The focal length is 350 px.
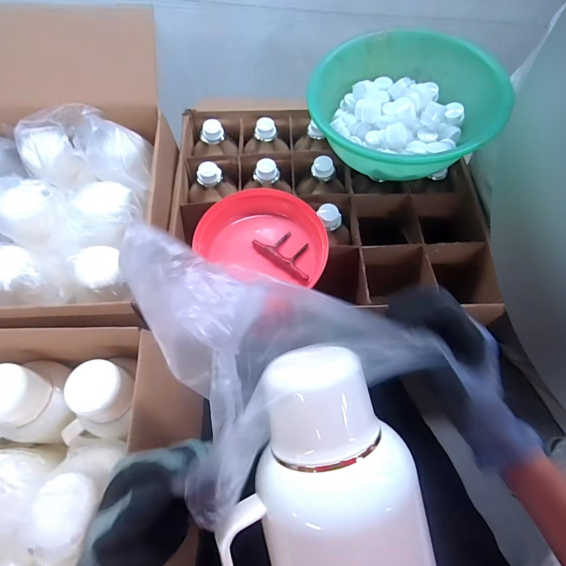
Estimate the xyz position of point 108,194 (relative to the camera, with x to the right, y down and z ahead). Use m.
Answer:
(-0.300, -0.152, 0.605)

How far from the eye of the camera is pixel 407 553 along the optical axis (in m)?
0.26

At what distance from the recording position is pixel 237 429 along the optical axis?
0.845 ft

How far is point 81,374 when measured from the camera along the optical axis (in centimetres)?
51.1

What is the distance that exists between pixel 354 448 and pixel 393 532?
0.06m

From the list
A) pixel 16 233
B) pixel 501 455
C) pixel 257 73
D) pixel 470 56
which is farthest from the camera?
pixel 257 73

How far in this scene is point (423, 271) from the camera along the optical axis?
66.8cm

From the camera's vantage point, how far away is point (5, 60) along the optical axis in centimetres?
97.4

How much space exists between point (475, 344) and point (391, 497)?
0.447 feet

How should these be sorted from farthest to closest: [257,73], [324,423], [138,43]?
[257,73] > [138,43] > [324,423]

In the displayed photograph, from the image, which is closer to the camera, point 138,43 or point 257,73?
point 138,43

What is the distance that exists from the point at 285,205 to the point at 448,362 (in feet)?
1.44

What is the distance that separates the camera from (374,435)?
10.66 inches

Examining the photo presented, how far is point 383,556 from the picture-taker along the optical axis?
0.26 meters

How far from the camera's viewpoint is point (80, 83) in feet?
3.65

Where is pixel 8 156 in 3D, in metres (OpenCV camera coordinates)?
(-0.546, -0.252, 0.700)

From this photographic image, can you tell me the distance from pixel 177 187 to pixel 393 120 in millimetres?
454

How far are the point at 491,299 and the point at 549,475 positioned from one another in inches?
17.46

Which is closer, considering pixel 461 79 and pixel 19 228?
pixel 19 228

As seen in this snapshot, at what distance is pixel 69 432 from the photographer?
1.854ft

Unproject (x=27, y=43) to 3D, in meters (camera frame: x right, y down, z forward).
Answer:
(-0.718, -0.673, 0.990)

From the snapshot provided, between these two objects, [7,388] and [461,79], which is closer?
[7,388]

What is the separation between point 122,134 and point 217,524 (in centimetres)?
63.7
